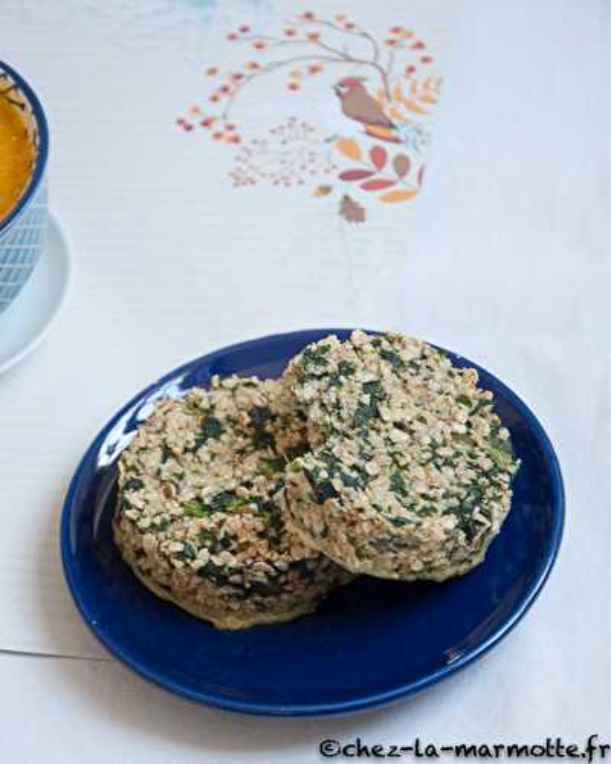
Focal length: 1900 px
- Find the distance between the blue ceramic plate and the camera.
(a) 0.73 m (b) 1.12 m (c) 1.73 m (d) 0.47 m
- a
- How far is it from the blue ceramic plate at pixel (350,619) over to the round oat patty at pixel (220,508)?
(a) 0.04 m (b) 0.07 m
- b
- what depth is the round oat patty at pixel (220,508) at
(a) 0.73 m (b) 0.34 m
- a
- More than 1 m between the camera and point (304,378)?
(a) Yes (b) No
- b
- What's the camera depth reading for point (397,437)?
(a) 1.37 m (b) 0.73 m
- b
- Guess how far point (541,456) is from the lens.
(a) 0.77 m (b) 0.17 m (c) 0.36 m
- a
